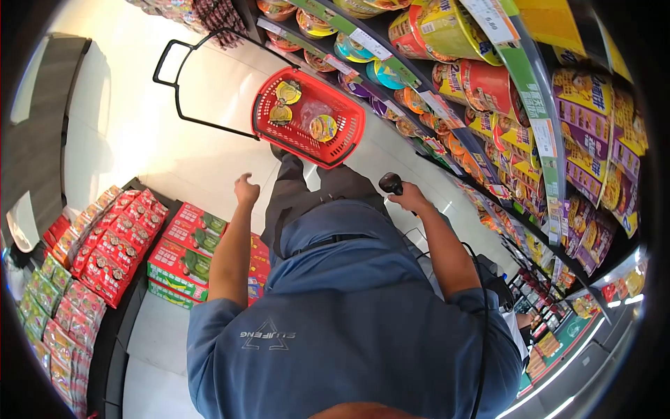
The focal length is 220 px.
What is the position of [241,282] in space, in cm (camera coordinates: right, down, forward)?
(-17.1, 15.7, 38.1)

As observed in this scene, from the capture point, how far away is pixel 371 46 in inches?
13.82

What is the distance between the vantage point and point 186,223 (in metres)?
1.008

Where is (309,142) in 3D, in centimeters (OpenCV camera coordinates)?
(-9.1, -31.0, 105.3)

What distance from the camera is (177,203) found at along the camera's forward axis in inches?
41.99

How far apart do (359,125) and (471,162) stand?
1.656 ft

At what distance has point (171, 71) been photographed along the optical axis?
17.21 inches

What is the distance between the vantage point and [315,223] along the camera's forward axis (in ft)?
1.378

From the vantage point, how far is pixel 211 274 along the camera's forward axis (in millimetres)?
365

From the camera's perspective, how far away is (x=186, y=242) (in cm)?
91.4

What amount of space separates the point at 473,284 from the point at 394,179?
0.362 metres

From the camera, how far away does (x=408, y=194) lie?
0.551 metres

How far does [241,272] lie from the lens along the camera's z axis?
1.301 ft

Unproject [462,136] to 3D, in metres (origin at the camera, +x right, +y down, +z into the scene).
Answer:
(0.383, -0.189, 0.496)

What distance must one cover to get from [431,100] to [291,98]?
582 mm

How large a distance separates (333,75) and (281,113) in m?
0.314
